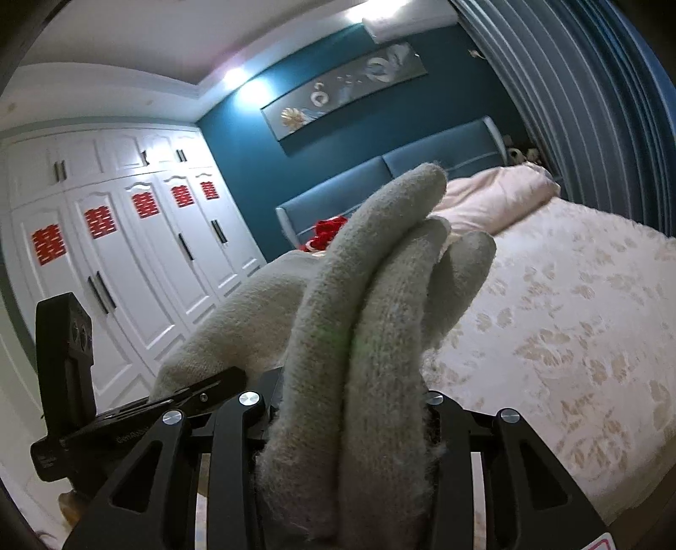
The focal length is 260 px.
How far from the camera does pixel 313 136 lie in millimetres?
1880

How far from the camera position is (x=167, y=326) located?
48.32 inches

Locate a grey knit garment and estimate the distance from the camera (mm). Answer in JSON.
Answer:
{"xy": [372, 305], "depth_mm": 79}

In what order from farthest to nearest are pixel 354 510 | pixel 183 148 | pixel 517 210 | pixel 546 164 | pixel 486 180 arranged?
pixel 183 148 → pixel 546 164 → pixel 486 180 → pixel 517 210 → pixel 354 510

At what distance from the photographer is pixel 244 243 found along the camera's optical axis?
7.183ft

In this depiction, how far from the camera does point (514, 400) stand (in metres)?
0.370

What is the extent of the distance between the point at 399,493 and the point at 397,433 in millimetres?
18

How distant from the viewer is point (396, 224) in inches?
3.52

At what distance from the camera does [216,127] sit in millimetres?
1949

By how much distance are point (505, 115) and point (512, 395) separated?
2174 millimetres

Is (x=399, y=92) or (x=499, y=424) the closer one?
(x=499, y=424)

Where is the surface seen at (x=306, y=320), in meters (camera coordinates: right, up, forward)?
(-0.010, -0.011, 0.079)

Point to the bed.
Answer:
[570,338]

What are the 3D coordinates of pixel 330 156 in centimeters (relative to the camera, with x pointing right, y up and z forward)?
(-7.5, 102.3, 191.6)

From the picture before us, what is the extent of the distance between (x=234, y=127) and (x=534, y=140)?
2.627m

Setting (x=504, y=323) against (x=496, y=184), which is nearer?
(x=504, y=323)

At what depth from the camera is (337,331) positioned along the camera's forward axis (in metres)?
0.077

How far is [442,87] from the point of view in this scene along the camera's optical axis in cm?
151.9

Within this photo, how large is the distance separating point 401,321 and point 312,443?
4.4 centimetres
